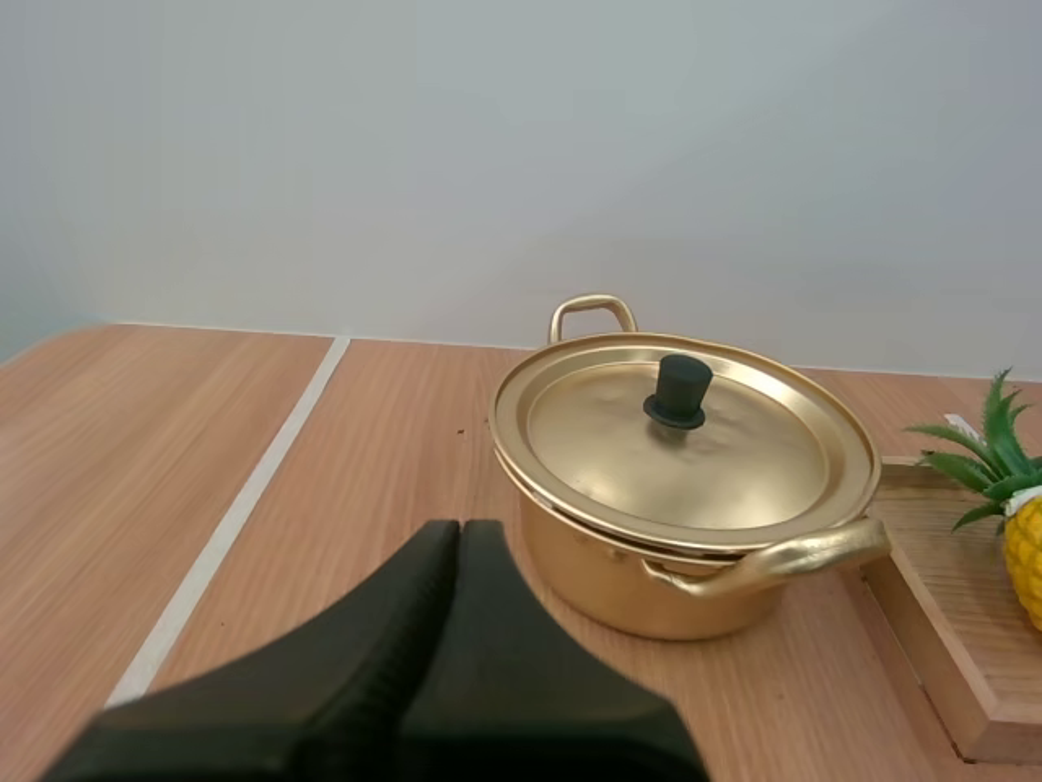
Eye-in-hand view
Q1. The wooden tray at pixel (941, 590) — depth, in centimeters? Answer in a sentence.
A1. The wooden tray at pixel (941, 590) is at a depth of 29.3 cm.

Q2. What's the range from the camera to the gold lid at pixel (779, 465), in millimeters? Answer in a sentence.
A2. In camera coordinates, the gold lid at pixel (779, 465) has a depth of 263 mm.

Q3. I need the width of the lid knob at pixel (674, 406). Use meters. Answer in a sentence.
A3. A gripper closing on the lid knob at pixel (674, 406) needs an opening of about 0.021 m.

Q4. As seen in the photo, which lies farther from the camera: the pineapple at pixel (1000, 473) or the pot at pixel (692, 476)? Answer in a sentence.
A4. Depth comparison of the pineapple at pixel (1000, 473) and the pot at pixel (692, 476): the farther is the pineapple.

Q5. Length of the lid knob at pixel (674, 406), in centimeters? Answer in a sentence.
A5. Tip to tip, the lid knob at pixel (674, 406) measures about 3.1 cm.

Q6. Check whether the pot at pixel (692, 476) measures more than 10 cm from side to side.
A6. yes

